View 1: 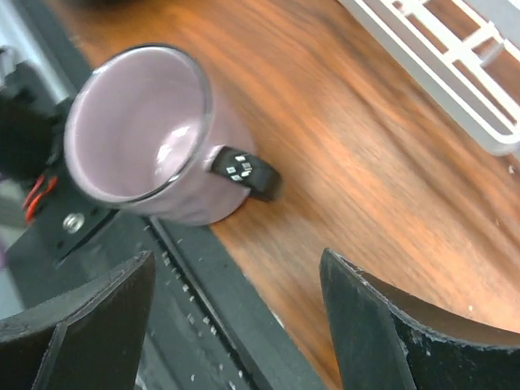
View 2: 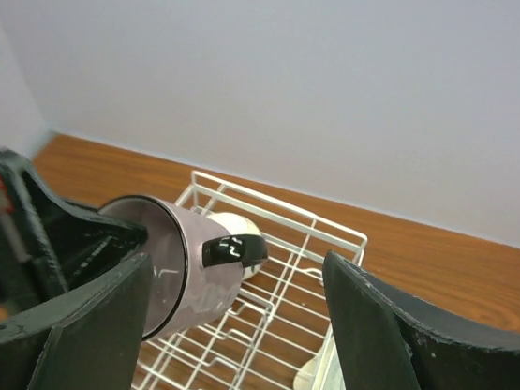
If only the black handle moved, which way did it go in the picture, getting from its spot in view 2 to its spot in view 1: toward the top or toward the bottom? toward the top
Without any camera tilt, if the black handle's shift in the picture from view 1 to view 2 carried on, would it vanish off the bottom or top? bottom
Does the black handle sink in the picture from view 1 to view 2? yes
